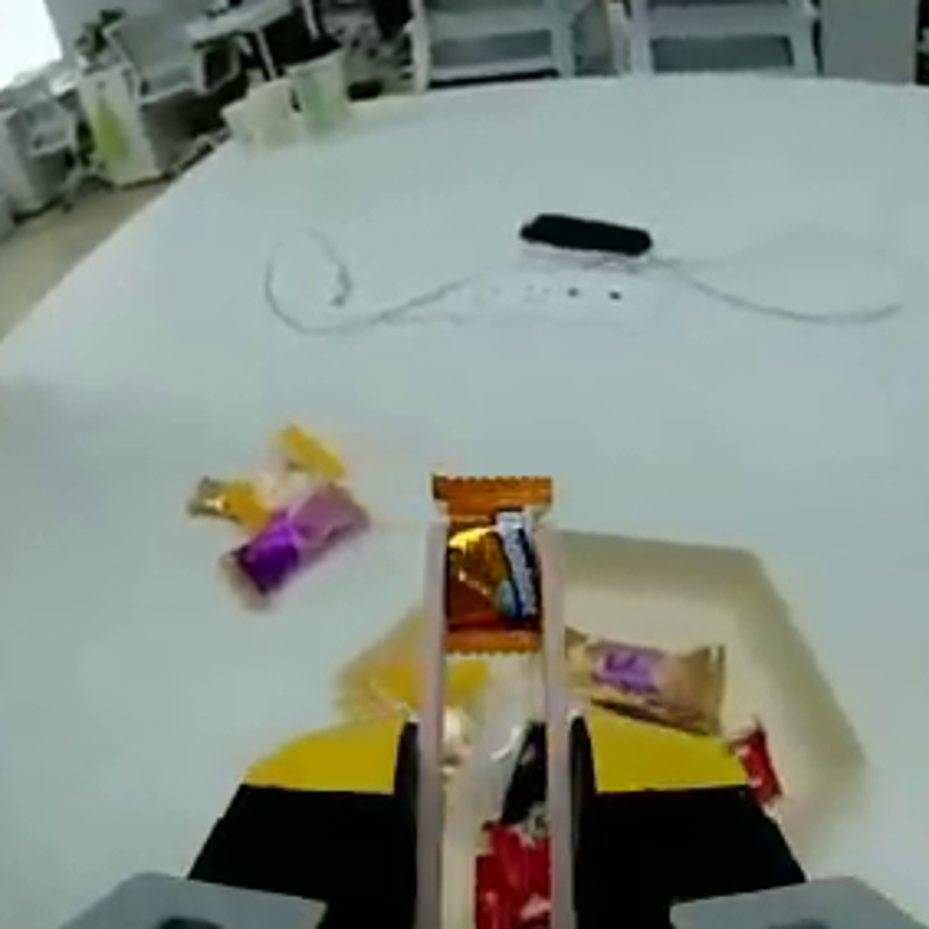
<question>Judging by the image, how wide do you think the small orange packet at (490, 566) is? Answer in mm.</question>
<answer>The small orange packet at (490, 566): about 19mm.</answer>
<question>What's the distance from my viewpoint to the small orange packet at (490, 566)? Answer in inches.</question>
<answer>Close to 5.6in.</answer>
